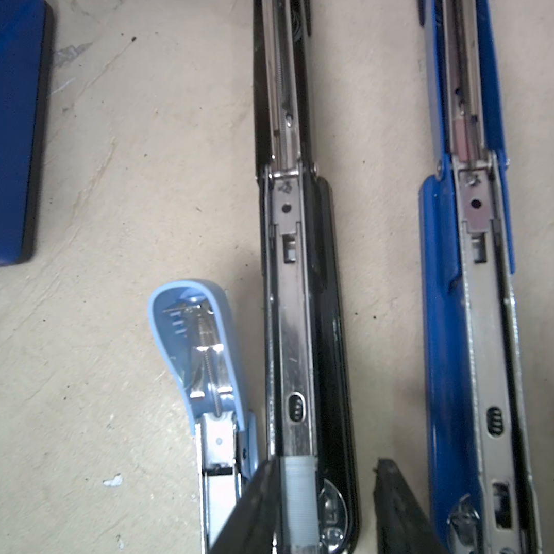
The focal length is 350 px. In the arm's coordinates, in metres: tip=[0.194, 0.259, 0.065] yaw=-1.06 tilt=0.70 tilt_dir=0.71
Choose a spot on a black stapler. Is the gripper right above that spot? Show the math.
Black stapler: pixel (298, 303)
Spot straight below the gripper: (341, 450)
Offset right in the picture ≈ -0.014 m
Offset up in the picture ≈ 0.051 m
Picture right, in the arm's axes = (cos(yaw), sin(yaw)) = (cos(-1.06), sin(-1.06)) = (0.489, -0.872)
Picture up, in the arm's axes = (-sin(yaw), cos(yaw)) = (0.872, 0.489)
Move = offset right * picture right + offset up * picture up = -0.014 * (0.489, -0.872) + 0.051 * (0.872, 0.489) = (0.038, 0.037) m
Target = tip + move = (0.194, 0.259) + (0.038, 0.037) = (0.232, 0.296) m
Distance to move = sqrt(0.038^2 + 0.037^2) = 0.053 m
Lined up (within 0.02 m)? 0.053 >= 0.02, so no
